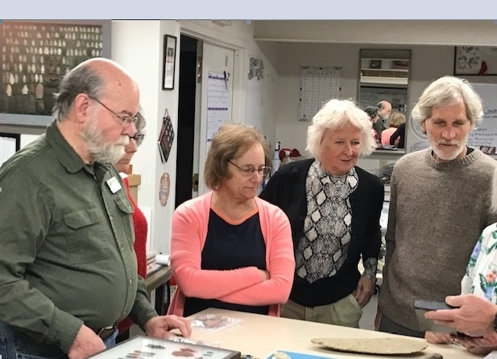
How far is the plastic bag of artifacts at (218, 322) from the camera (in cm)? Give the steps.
Opposite edges: (192, 318), (238, 323)
Actual span ≈ 13.7 cm
Span in pixels = √((238 - 192)² + (323 - 318)²) = 46 px
Focal length ≈ 630 px
Distance = focal length · actual span / span in pixels = 630 · 13.7 / 46 = 187.6 cm
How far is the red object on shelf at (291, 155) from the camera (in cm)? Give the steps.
Opposite edges: (279, 155), (300, 153)
Actual span ≈ 18.1 cm
Span in pixels = √((300 - 279)² + (155 - 153)²) = 21 px
Distance = focal length · actual span / span in pixels = 630 · 18.1 / 21 = 543.0 cm
